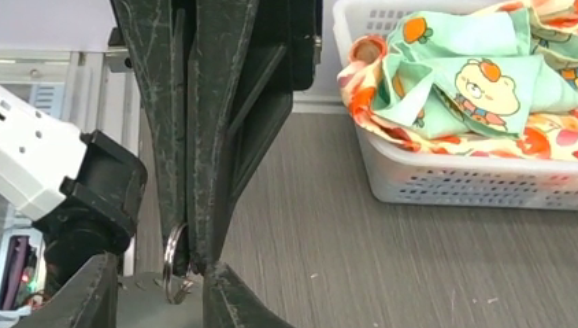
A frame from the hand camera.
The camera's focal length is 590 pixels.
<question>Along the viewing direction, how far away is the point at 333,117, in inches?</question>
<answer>~28.3 inches.</answer>
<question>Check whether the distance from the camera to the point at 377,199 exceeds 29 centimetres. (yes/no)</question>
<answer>Yes.</answer>
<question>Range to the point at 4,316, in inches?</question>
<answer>~18.5 inches.</answer>
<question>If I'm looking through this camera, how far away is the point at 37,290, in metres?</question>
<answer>~0.493 metres.</answer>
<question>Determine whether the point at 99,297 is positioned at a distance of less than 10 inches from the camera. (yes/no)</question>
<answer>Yes.</answer>
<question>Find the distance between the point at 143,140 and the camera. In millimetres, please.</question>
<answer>~638 millimetres.</answer>
